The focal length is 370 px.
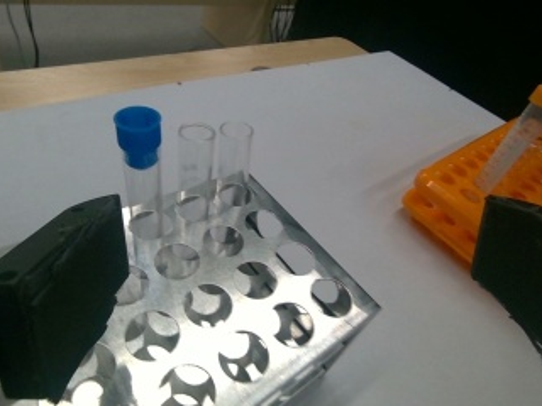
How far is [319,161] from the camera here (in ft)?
1.164

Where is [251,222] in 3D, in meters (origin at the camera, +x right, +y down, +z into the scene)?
(-0.010, 0.009, 0.179)

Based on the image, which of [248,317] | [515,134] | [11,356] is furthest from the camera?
[515,134]

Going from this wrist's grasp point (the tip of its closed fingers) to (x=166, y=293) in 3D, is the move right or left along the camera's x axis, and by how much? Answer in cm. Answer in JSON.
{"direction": "left", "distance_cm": 4.7}

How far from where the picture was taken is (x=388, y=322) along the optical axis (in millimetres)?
245

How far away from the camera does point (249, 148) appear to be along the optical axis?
169 millimetres

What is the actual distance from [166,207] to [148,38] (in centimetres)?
206.6

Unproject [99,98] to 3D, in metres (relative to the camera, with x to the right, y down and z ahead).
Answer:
(-0.164, -0.099, 0.344)

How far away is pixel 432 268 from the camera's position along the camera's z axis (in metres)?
0.290

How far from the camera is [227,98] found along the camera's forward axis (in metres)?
0.395

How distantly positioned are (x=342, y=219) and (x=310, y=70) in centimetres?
27.2

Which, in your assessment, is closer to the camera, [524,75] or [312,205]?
[312,205]

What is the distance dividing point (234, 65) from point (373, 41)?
1.022 meters

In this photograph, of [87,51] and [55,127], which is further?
[87,51]

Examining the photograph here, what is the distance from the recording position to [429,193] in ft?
0.940

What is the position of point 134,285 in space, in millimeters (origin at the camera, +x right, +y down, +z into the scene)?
(-52, 32, 140)

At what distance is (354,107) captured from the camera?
17.70 inches

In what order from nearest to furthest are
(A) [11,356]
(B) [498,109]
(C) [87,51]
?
1. (A) [11,356]
2. (B) [498,109]
3. (C) [87,51]

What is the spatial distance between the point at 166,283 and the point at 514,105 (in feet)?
3.767

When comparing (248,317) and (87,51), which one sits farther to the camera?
(87,51)

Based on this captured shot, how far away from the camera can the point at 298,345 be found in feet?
0.455

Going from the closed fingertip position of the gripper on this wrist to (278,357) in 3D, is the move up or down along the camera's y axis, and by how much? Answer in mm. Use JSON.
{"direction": "down", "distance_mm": 54}

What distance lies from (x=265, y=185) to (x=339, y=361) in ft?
0.495

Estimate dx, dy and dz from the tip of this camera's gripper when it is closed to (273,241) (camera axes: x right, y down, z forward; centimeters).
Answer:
(-0.6, 1.6, 6.0)

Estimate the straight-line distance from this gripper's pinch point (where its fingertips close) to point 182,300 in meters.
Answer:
0.061

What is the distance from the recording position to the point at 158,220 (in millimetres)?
163

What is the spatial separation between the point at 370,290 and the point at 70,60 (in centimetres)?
180.9
